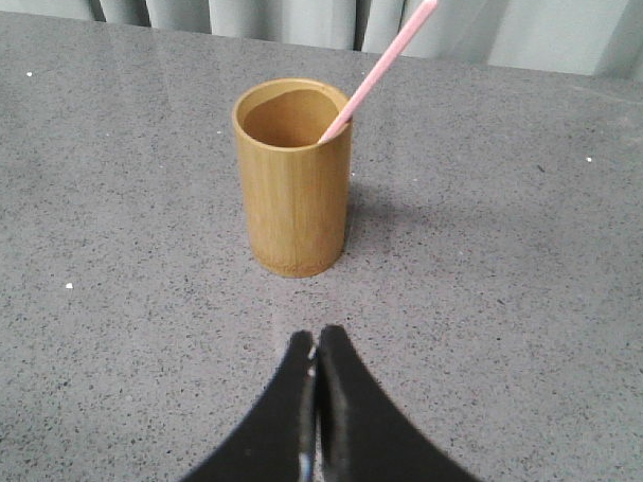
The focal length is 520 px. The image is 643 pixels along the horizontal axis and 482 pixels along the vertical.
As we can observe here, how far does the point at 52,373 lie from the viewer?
1.158ft

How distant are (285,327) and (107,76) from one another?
0.40m

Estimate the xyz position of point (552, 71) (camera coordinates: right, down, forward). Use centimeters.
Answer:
(28.4, -20.9, 64.5)

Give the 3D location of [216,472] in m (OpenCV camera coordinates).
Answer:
(-0.013, 0.029, 0.066)

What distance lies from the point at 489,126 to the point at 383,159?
5.10 inches

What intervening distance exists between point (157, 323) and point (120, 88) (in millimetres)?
327

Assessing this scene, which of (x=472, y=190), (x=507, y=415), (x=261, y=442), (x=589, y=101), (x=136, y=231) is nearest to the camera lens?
(x=261, y=442)

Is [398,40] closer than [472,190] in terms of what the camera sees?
Yes

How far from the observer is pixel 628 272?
0.42 metres

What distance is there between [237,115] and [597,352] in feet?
0.98

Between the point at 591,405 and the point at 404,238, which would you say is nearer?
the point at 591,405

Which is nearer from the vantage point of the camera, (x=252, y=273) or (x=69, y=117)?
(x=252, y=273)

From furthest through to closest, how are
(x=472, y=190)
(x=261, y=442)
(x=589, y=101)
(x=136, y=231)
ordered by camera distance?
1. (x=589, y=101)
2. (x=472, y=190)
3. (x=136, y=231)
4. (x=261, y=442)

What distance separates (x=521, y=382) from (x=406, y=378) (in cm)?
7.7

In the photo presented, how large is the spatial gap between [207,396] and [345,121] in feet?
0.66

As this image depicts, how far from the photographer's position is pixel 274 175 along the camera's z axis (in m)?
0.33

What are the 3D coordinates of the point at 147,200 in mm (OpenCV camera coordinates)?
(-156, -36, 466)

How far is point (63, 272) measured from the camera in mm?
409

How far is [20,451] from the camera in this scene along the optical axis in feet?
1.04

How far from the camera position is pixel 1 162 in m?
0.49

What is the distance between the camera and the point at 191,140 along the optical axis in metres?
0.53

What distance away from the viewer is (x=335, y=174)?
0.34m

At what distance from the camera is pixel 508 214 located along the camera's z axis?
466 millimetres
